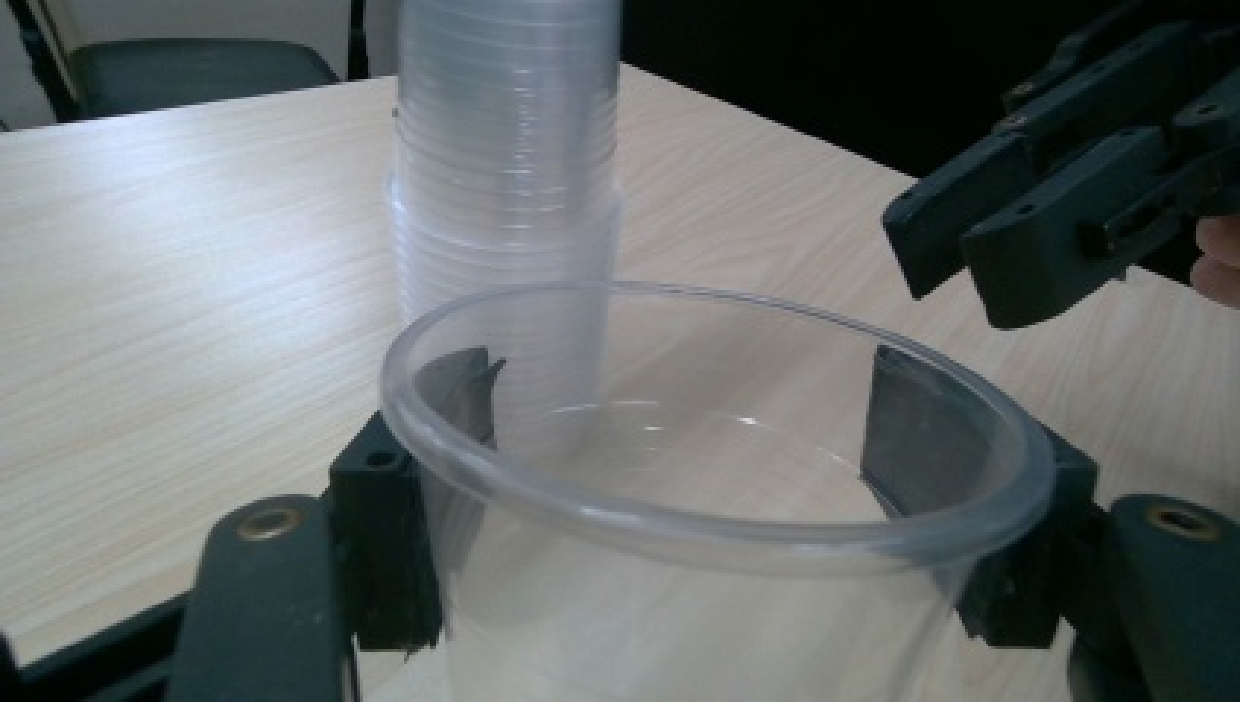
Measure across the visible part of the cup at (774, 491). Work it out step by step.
Real size ≈ 6.8 cm
Opposite edges: (425, 491), (1048, 491)
Size in the image = 1048 - 425 = 623 px
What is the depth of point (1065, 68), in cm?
16.9
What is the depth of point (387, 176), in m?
0.38
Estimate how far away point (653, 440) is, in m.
0.16
